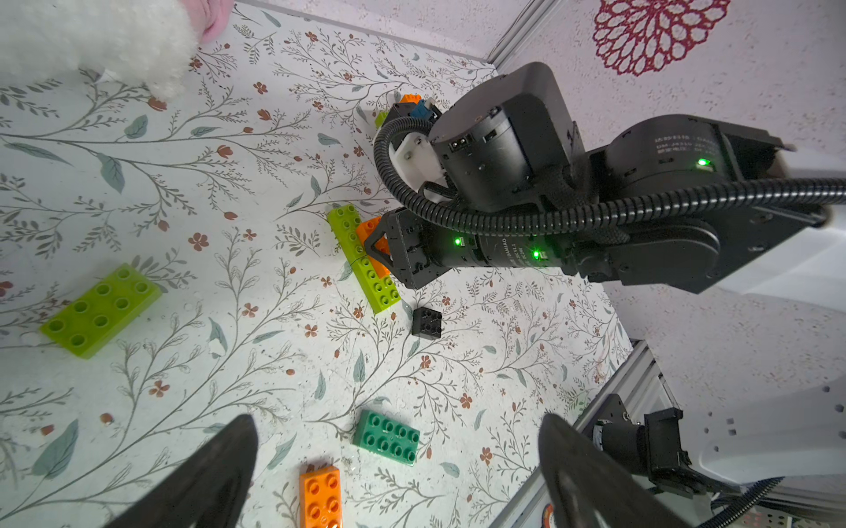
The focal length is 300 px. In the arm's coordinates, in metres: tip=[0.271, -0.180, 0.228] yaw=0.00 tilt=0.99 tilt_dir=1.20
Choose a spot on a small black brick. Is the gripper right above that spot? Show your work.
Small black brick: pixel (427, 317)
Where the gripper would land: (283, 413)
Gap right in the picture ≈ 0.152 m
Gap up in the picture ≈ 0.099 m
Picture right, in the arm's axes = (cos(yaw), sin(yaw)) = (cos(0.00), sin(0.00)) = (1.000, 0.000)
Picture up, in the arm's axes = (-sin(yaw), cos(yaw)) = (0.000, 1.000)
Move = gap right × picture right + gap up × picture up = 0.152 × (1.000, 0.000) + 0.099 × (0.000, 1.000) = (0.152, 0.099) m
Goal = tip + move = (0.271, -0.180) + (0.152, 0.099) = (0.423, -0.081) m
Length of the move = √(0.152² + 0.099²) = 0.181 m
Lined up (within 0.02 m)? 0.181 ≥ 0.02, so no
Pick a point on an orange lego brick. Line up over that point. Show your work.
Orange lego brick: pixel (318, 482)
Where the gripper would land: (283, 413)
Gap right in the picture ≈ 0.034 m
Gap up in the picture ≈ -0.051 m
Picture right, in the arm's axes = (cos(yaw), sin(yaw)) = (cos(0.00), sin(0.00)) = (1.000, 0.000)
Picture up, in the arm's axes = (-sin(yaw), cos(yaw)) = (0.000, 1.000)
Move = gap right × picture right + gap up × picture up = 0.034 × (1.000, 0.000) + (-0.051) × (0.000, 1.000) = (0.034, -0.051) m
Goal = tip + move = (0.271, -0.180) + (0.034, -0.051) = (0.305, -0.231) m
Length of the move = √(0.034² + (-0.051)²) = 0.061 m
Lined up before moving (within 0.02 m)? 0.061 ≥ 0.02, so no
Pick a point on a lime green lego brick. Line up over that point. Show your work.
Lime green lego brick: pixel (95, 317)
Where the gripper would land: (283, 413)
Gap right in the picture ≈ -0.146 m
Gap up in the picture ≈ 0.062 m
Picture right, in the arm's axes = (cos(yaw), sin(yaw)) = (cos(0.00), sin(0.00)) = (1.000, 0.000)
Picture up, in the arm's axes = (-sin(yaw), cos(yaw)) = (0.000, 1.000)
Move = gap right × picture right + gap up × picture up = -0.146 × (1.000, 0.000) + 0.062 × (0.000, 1.000) = (-0.146, 0.062) m
Goal = tip + move = (0.271, -0.180) + (-0.146, 0.062) = (0.125, -0.118) m
Length of the move = √((-0.146)² + 0.062²) = 0.159 m
Lined up before moving (within 0.02 m)? 0.159 ≥ 0.02, so no
